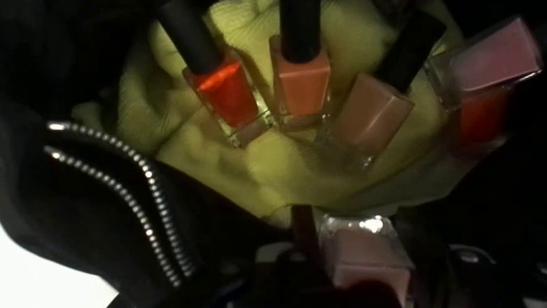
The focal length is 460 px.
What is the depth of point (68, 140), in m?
0.134
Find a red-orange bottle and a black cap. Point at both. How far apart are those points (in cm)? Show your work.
Red-orange bottle: pixel (215, 75), depth ~ 20.8 cm
Black cap: pixel (176, 13), depth ~ 19.1 cm
Difference across the image ~ 2.6 cm
Depth difference = 20.8 - 19.1 = 1.7 cm
Straight-line distance = sqrt(difference across the image**2 + depth difference**2) = sqrt(2.6**2 + 1.7**2) = 3.1 cm
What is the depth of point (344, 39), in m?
0.218
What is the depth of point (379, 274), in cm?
12.0
